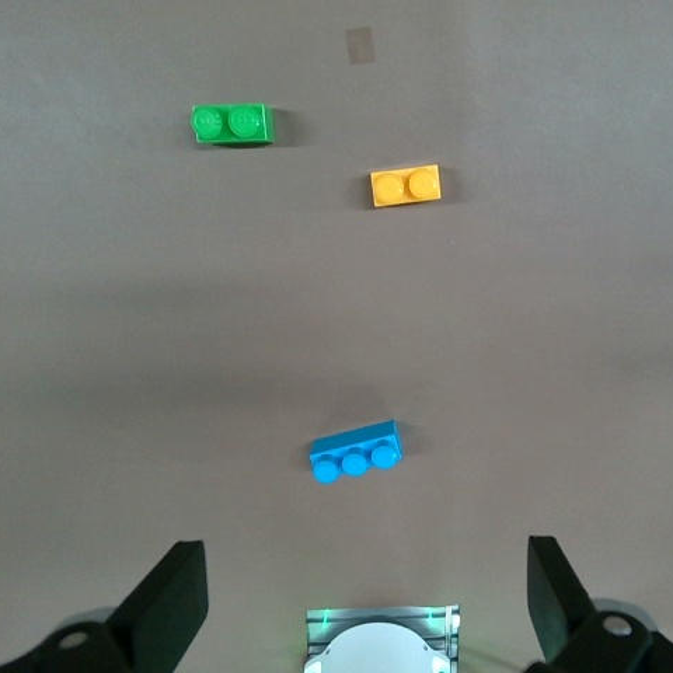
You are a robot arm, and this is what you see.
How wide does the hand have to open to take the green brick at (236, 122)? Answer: 0.032 metres.
